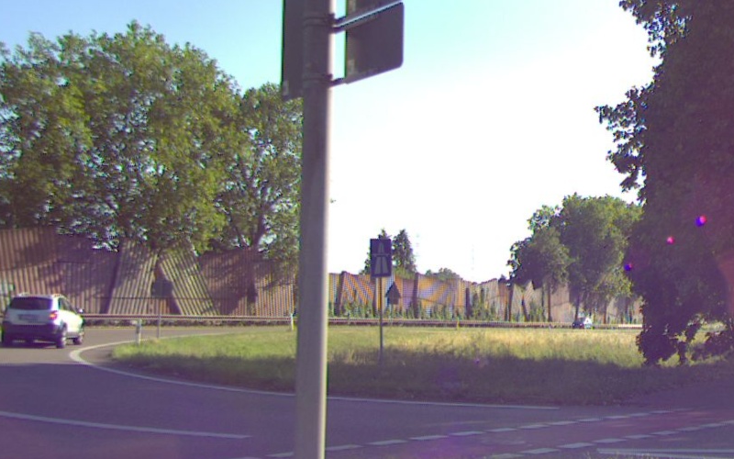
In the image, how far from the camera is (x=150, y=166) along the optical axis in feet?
185

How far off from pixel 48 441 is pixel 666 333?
25.8 meters

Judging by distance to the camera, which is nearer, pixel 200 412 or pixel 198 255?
pixel 200 412

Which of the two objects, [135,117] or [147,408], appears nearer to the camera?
[147,408]

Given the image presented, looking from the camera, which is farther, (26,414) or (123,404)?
(123,404)

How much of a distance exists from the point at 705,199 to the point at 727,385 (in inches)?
245

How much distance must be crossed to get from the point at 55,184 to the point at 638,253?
105 ft

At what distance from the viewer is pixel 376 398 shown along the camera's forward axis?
16583mm

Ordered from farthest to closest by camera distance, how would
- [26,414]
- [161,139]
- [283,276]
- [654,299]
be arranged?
[283,276] > [161,139] > [654,299] > [26,414]

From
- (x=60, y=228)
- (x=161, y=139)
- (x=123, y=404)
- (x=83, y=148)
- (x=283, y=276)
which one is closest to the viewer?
(x=123, y=404)

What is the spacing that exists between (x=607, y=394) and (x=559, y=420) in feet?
14.0

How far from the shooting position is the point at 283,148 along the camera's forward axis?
2806 inches

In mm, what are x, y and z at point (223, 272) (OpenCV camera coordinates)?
(-9258, 2853, 63993)

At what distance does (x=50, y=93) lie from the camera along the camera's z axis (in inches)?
2000

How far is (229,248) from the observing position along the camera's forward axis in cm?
6469

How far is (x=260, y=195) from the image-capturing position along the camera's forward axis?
6567cm

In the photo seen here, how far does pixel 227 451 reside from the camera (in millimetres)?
10060

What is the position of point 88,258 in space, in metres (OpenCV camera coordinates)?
(-15.19, 1.72, 55.18)

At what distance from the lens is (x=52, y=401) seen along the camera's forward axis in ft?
49.7

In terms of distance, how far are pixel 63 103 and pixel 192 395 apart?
36.2 meters

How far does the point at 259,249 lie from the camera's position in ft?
225

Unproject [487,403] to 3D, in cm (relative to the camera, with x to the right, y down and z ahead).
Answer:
(213, 293, 1574)

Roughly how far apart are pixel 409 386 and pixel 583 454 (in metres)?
9.02
